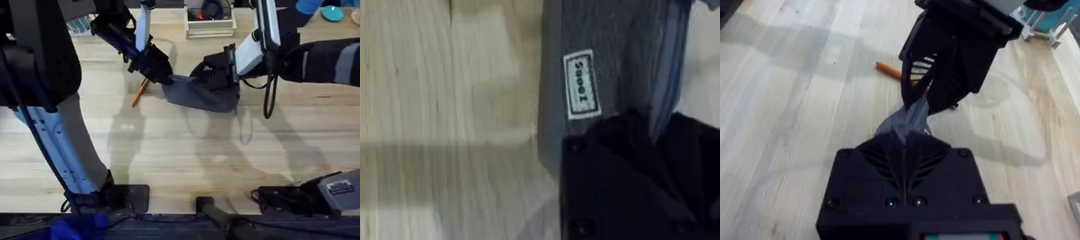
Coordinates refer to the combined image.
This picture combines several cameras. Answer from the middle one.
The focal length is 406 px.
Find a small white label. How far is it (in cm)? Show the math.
Location: (580, 84)
Endpoints: (575, 51), (585, 118)
Size in the image = sqrt((585 - 575)**2 + (118 - 51)**2) = 68 px
Real size ~ 3.9 cm
Distance = focal length * real size / size in the image = 406 * 3.9 / 68 = 23.3 cm
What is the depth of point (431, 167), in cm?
23.7
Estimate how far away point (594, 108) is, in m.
0.223
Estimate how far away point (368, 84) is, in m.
0.239
